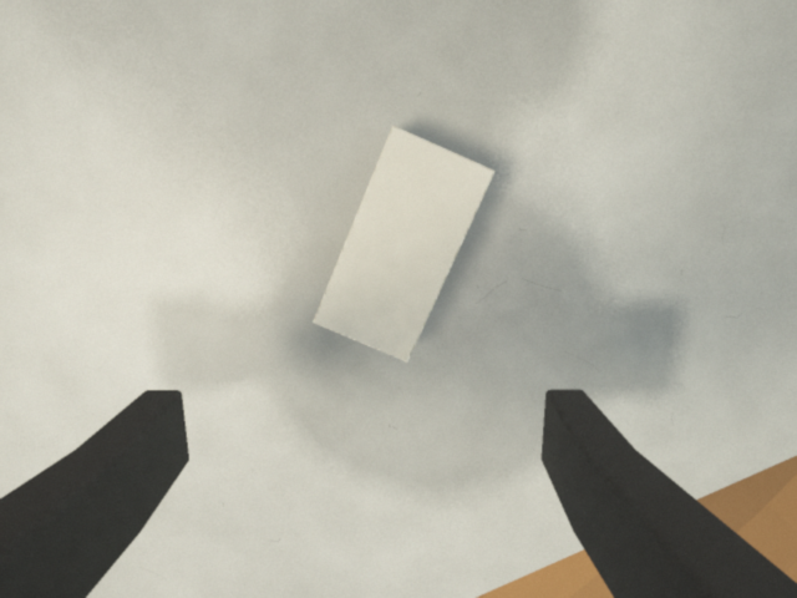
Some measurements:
Operator: I need to point straight at the block at (402, 243). How much left/right, how much up/down? Tell me briefly.
Robot: I'd say 1.0 centimetres to the right and 4.2 centimetres up.
Operator: I need to point straight at point (431, 503). How much left/right, how much up/down? Tell me briefly.
Robot: I'd say 2.1 centimetres to the right and 5.7 centimetres down.
Operator: I need to point straight at point (471, 259). How much left/right, how much up/down? Tell me briefly.
Robot: I'd say 3.3 centimetres to the right and 3.4 centimetres up.
Operator: I need to point straight at point (745, 155). How much left/right, how much up/down? Tell me briefly.
Robot: I'd say 11.7 centimetres to the right and 6.8 centimetres up.
